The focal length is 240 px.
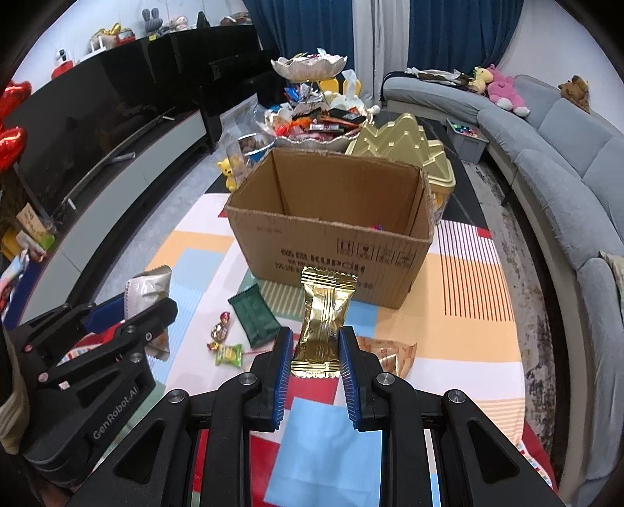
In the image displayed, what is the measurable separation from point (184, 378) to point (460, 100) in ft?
6.940

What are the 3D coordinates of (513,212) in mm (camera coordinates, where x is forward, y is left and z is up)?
(1024, -1157, 329)

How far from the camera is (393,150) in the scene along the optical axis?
35.6cm

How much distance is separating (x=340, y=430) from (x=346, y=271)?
198mm

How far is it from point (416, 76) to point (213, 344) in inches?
89.62

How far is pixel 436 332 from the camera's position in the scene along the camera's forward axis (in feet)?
1.012

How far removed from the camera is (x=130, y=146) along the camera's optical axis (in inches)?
43.10

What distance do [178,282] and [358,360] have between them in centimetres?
40.6

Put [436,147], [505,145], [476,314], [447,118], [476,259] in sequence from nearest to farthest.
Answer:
[476,314], [436,147], [476,259], [505,145], [447,118]

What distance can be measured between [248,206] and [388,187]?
0.206 metres

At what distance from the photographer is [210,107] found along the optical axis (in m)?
1.429

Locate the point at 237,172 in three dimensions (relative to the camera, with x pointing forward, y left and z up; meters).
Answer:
(0.414, 0.148, 0.182)

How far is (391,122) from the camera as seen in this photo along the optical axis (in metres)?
0.352

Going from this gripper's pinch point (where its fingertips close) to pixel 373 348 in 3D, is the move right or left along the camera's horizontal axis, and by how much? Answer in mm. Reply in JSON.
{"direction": "right", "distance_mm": 70}

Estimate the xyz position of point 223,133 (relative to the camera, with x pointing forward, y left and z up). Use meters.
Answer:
(0.496, 0.228, 0.335)

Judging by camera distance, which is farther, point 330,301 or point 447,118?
point 447,118

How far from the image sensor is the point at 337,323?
4.78 inches

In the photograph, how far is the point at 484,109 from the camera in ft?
3.732

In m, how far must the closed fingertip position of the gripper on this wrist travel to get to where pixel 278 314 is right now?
0.225

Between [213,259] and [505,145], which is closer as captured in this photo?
[213,259]

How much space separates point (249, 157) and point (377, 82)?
237.6cm

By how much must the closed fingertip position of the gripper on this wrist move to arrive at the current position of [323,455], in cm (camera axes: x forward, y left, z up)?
(9.5, -0.8, -18.7)

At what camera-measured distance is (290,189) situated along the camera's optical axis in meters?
0.394

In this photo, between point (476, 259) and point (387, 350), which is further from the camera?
point (476, 259)

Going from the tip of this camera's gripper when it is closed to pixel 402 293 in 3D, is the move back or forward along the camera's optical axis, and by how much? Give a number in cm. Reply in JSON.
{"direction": "forward", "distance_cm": 16.3}

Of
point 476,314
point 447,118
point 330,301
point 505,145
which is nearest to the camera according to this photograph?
point 330,301

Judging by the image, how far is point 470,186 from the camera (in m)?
0.518
